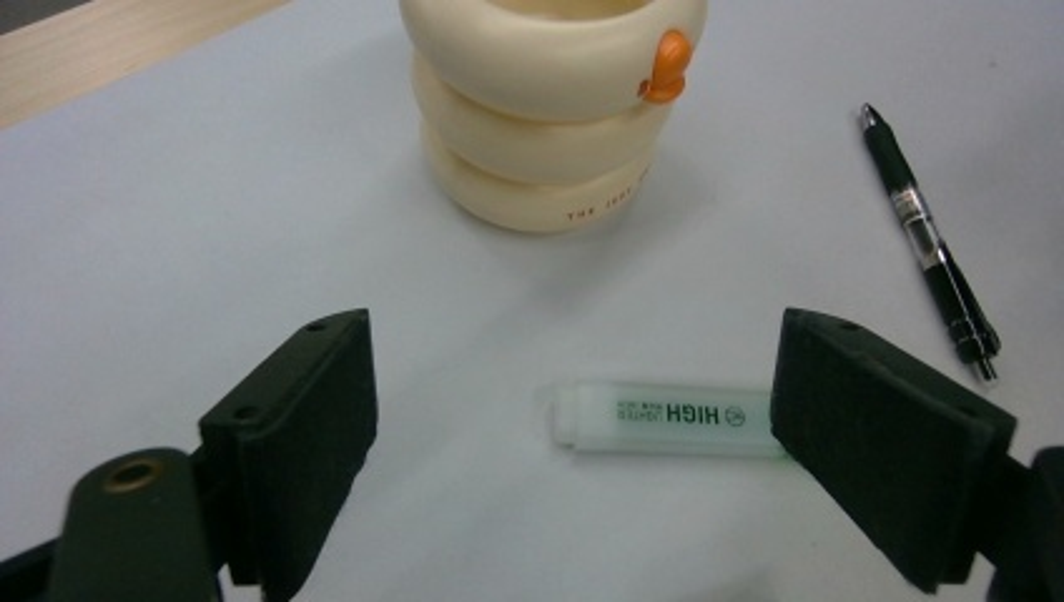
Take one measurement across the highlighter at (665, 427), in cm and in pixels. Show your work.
True size ≈ 2.4 cm
Endpoints: (665, 452), (667, 385)
Size in the image = sqrt((667 - 665)^2 + (452 - 385)^2) = 67 px
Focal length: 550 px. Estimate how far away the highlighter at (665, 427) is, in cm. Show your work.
Depth = focal length * true size / size in the image = 550 * 2.4 / 67 = 19.7 cm
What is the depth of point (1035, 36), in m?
0.32
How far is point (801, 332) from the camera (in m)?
0.07
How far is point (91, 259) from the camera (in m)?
0.22
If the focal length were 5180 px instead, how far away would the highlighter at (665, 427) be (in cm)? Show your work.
Depth = focal length * true size / size in the image = 5180 * 2.4 / 67 = 185.6 cm
